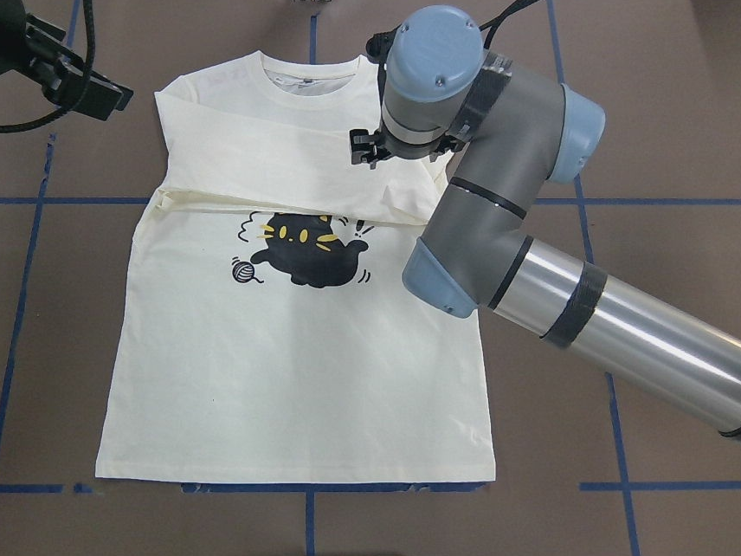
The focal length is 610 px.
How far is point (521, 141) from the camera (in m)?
0.510
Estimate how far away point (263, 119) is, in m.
0.941
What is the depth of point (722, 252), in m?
0.875
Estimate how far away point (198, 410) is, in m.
0.787
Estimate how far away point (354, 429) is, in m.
0.781
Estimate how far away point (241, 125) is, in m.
0.937
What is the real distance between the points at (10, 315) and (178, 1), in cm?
58.7
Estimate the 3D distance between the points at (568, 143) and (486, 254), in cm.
11.4
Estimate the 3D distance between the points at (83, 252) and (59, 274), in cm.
4.5
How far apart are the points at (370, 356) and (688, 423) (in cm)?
42.3
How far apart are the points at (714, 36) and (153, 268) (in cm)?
99.4
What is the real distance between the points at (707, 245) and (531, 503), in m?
0.463
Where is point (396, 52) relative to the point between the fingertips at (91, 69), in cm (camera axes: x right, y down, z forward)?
26.9, -0.1, -4.0
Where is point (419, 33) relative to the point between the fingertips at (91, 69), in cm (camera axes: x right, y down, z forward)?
28.7, -1.3, -4.9
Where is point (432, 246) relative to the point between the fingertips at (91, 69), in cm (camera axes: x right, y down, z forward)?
30.5, 15.9, -0.5
